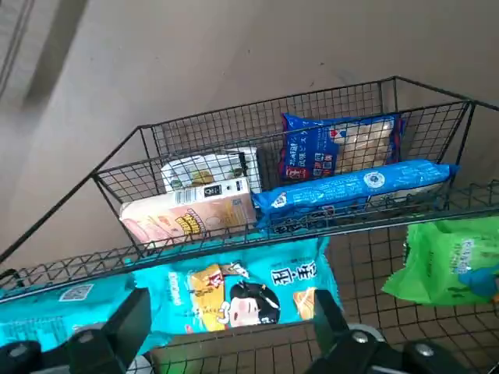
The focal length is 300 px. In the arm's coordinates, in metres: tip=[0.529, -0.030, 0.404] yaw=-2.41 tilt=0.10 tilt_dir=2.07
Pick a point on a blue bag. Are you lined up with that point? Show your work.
Blue bag: pixel (323, 151)
Spot straight below the gripper: (235, 284)
Offset right in the picture ≈ 0.114 m
Offset up in the picture ≈ 0.042 m
Picture right, in the arm's axes = (cos(yaw), sin(yaw)) = (cos(-2.41), sin(-2.41)) = (-0.744, -0.668)
Picture up, in the arm's axes = (-sin(yaw), cos(yaw)) = (0.668, -0.744)
Move = offset right × picture right + offset up × picture up = 0.114 × (-0.744, -0.668) + 0.042 × (0.668, -0.744) = (-0.057, -0.107) m
New position = tip + move = (0.529, -0.030) + (-0.057, -0.107) = (0.472, -0.137) m
Distance to move = √((-0.057)² + (-0.107)²) = 0.121 m
Lined up (within 0.02 m)? 0.121 ≥ 0.02, so no
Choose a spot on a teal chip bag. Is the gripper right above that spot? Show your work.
Teal chip bag: pixel (263, 284)
Spot straight below the gripper: (235, 284)
Offset right in the picture ≈ 0.016 m
Offset up in the picture ≈ -0.001 m
Picture right, in the arm's axes = (cos(yaw), sin(yaw)) = (cos(-2.41), sin(-2.41)) = (-0.744, -0.668)
Picture up, in the arm's axes = (-sin(yaw), cos(yaw)) = (0.668, -0.744)
Move = offset right × picture right + offset up × picture up = 0.016 × (-0.744, -0.668) + (-0.001) × (0.668, -0.744) = (-0.013, -0.010) m
New position = tip + move = (0.529, -0.030) + (-0.013, -0.010) = (0.516, -0.040) m
Distance to move = √((-0.013)² + (-0.010)²) = 0.016 m
Lined up (within 0.02 m)? 0.016 < 0.02, so yes
